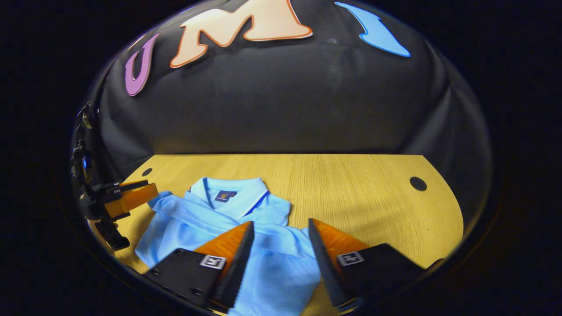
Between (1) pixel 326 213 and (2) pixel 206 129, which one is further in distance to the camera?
(2) pixel 206 129

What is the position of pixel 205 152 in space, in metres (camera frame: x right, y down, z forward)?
(-0.241, -0.034, 0.400)

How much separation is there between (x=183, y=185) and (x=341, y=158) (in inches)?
16.37

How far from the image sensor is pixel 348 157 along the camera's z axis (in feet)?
1.128

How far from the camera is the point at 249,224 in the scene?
13.3cm

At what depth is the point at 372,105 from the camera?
0.846 feet

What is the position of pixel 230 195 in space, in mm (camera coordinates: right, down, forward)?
(-100, 77, 260)

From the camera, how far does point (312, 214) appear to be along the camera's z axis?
20.8 cm

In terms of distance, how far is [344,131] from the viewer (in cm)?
31.9

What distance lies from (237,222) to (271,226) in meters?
0.059

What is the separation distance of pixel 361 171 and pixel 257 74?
1.106ft

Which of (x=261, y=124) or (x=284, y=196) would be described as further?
(x=261, y=124)

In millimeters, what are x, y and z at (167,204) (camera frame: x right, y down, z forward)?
(-239, 101, 208)

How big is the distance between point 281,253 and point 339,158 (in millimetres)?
287

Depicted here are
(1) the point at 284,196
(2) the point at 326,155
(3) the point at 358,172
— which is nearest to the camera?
(1) the point at 284,196

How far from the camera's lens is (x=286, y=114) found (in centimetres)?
30.4

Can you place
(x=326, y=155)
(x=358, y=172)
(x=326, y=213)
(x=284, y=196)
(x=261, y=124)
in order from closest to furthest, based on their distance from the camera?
(x=326, y=213), (x=284, y=196), (x=358, y=172), (x=261, y=124), (x=326, y=155)

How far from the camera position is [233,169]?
0.341m

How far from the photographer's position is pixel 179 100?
27.5 centimetres

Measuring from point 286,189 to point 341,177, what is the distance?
0.119 metres

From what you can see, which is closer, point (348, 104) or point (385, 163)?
point (348, 104)

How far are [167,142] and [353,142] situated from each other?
0.599 meters

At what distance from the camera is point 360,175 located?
0.906ft
